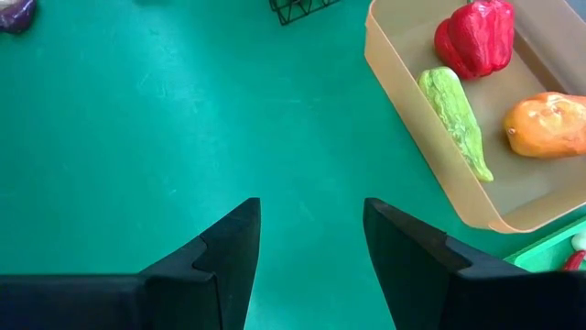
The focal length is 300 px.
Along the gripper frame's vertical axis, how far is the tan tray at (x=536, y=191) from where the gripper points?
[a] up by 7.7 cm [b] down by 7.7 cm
b
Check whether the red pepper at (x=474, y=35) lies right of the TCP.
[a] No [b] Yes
b
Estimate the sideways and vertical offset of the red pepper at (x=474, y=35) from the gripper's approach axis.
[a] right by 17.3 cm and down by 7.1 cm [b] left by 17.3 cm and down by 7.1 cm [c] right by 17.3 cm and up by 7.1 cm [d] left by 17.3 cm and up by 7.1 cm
c
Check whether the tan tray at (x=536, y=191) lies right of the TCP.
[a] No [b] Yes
b
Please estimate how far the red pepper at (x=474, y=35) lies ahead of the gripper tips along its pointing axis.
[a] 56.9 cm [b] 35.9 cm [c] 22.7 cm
c
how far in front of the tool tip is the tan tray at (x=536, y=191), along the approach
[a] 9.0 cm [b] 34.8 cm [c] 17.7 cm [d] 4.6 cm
c
